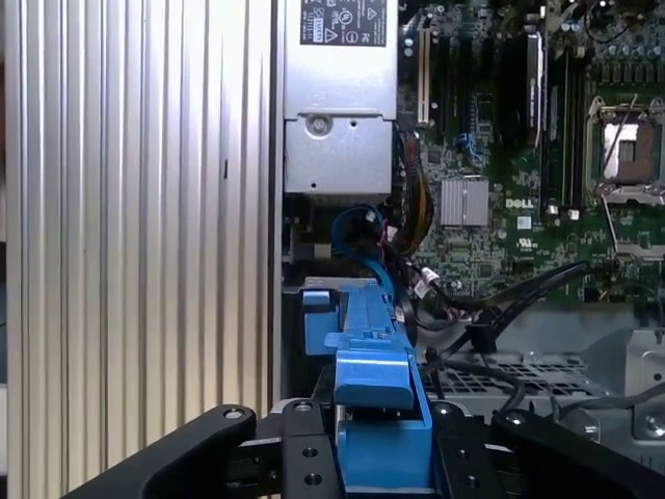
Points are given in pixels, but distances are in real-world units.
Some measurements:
| distance between pixel (553, 300) and pixel (50, 474) | 0.53 metres |
| distance between pixel (370, 68) and the blue caddy at (374, 379) | 0.19 metres |
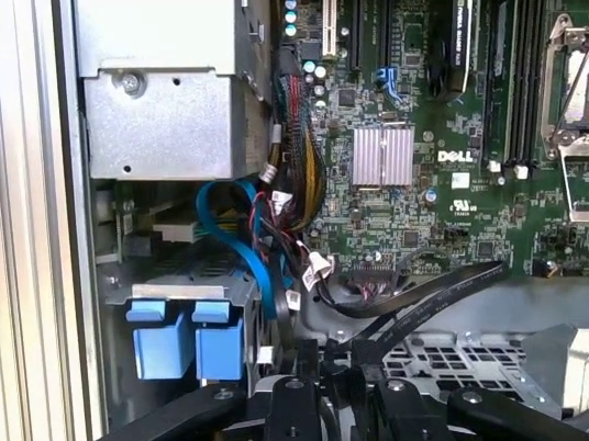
| distance between the disk at (219, 342) and pixel (518, 315) | 0.26 metres |
| distance between pixel (429, 297) and pixel (467, 53) | 0.17 metres |
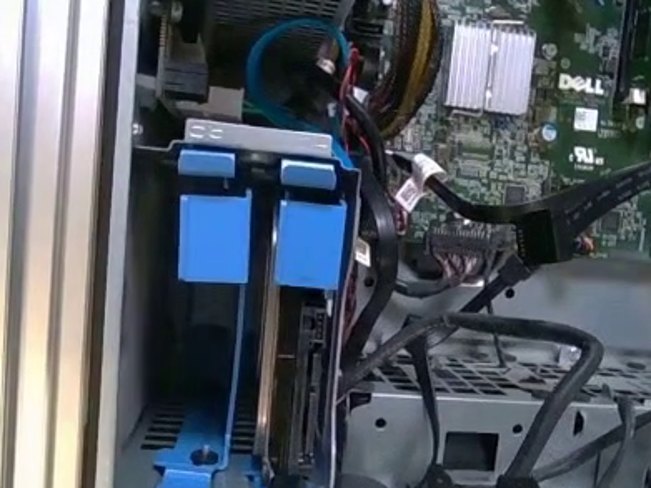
| distance between the green circuit board at (595, 137) and pixel (139, 42) | 0.25 metres |
| distance between pixel (303, 165) and the disk at (307, 388) | 0.07 metres |
